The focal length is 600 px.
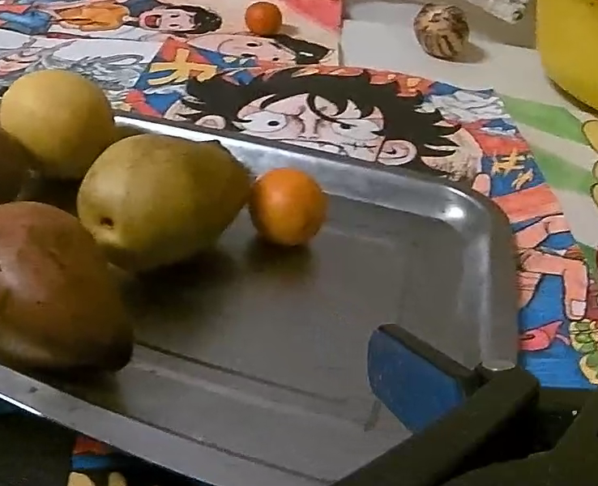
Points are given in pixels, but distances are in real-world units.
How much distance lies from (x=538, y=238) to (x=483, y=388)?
21.2 centimetres

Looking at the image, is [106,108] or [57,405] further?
[106,108]

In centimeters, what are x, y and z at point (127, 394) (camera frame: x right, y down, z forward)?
(-5.6, 5.2, 19.4)

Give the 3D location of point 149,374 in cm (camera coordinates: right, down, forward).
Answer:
(-5.1, 4.7, 20.5)

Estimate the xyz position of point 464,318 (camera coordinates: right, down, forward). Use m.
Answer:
(0.068, 0.031, 0.240)

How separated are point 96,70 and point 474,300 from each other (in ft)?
1.02

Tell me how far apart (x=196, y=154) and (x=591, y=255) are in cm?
20.0

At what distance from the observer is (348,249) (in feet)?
0.90

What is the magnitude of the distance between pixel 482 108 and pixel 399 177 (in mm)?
158

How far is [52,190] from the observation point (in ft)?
0.93

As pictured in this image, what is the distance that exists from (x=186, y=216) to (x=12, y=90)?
0.13 metres

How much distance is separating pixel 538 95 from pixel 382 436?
1.241 ft

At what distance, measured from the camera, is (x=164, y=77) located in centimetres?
40.7

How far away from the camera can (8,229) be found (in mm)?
175

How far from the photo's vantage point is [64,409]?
0.16 meters

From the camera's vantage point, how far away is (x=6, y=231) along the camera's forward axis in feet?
0.57

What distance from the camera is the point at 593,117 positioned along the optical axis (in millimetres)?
447

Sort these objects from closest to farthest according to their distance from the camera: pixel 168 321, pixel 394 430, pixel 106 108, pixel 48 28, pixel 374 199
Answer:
pixel 394 430, pixel 168 321, pixel 106 108, pixel 374 199, pixel 48 28

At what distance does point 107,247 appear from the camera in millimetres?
220

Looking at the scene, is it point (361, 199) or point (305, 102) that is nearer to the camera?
point (361, 199)

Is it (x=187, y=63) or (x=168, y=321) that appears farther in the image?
(x=187, y=63)

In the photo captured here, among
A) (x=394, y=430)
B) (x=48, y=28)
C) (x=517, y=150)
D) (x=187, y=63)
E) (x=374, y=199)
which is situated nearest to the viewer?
(x=394, y=430)

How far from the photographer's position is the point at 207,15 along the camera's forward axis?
1.792ft
